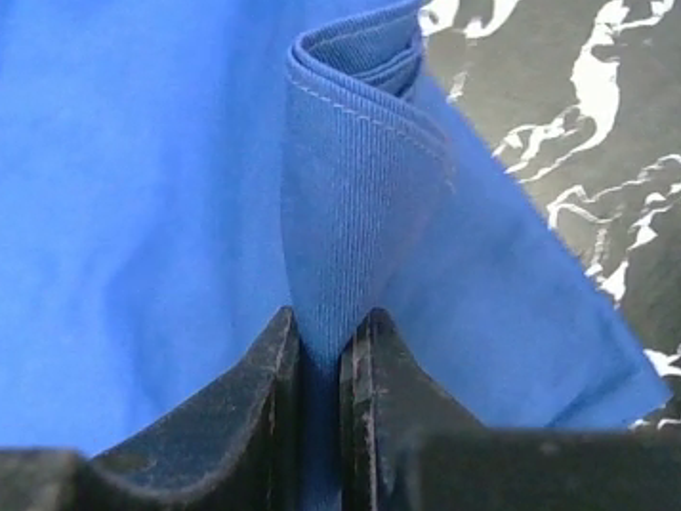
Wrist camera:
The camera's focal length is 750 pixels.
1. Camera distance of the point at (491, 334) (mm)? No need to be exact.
The point at (491, 334) is at a depth of 263 mm.
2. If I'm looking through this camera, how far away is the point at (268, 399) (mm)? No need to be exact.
The camera sees the point at (268, 399) at a depth of 94 mm.
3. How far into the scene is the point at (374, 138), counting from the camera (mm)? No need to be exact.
The distance between the lens and the point at (374, 138) is 111 mm.
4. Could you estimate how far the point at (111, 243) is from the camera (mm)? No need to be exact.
Looking through the camera, the point at (111, 243) is about 261 mm away.
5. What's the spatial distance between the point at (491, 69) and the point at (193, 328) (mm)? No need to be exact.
Measured point to point, the point at (491, 69) and the point at (193, 328) are 138 mm apart.
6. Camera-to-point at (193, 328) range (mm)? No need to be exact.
Looking through the camera, the point at (193, 328) is about 258 mm away.
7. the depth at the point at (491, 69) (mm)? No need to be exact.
The photo places the point at (491, 69) at a depth of 264 mm.
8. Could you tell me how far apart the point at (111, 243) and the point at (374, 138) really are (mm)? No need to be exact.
The real-world distance between the point at (111, 243) and the point at (374, 138) is approximately 172 mm.
